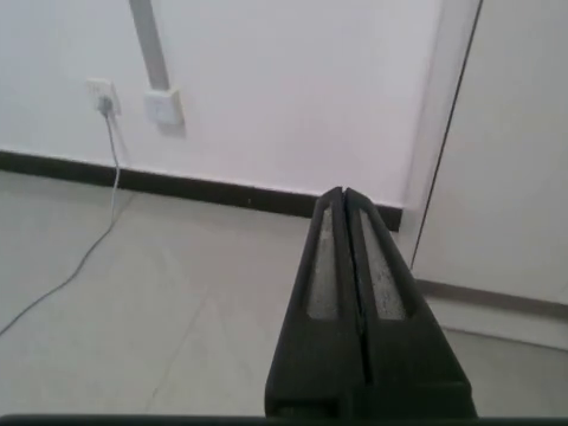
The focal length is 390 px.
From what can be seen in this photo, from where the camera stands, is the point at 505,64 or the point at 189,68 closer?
the point at 505,64

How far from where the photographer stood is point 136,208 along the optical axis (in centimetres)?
88.5

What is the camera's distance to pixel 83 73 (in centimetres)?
77.8

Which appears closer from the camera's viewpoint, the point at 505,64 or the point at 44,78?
the point at 505,64

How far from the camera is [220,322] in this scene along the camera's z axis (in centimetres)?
67.6

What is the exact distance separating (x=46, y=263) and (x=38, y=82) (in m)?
0.365

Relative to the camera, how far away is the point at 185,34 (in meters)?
0.677

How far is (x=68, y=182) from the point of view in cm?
94.7

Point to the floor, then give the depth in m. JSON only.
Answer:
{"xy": [113, 308], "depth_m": 0.712}

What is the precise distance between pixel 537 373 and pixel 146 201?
826mm

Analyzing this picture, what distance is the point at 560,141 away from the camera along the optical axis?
397mm

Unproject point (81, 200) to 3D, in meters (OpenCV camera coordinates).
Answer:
(-0.462, -0.028, 0.917)

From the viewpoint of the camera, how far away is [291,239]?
0.796 m

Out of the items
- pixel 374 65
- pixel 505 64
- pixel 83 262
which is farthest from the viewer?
pixel 83 262

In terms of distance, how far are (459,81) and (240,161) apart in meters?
0.500

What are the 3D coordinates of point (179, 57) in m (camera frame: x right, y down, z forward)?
(-0.185, -0.277, 0.705)

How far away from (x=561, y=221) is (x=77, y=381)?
2.422 feet

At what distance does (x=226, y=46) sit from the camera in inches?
26.43
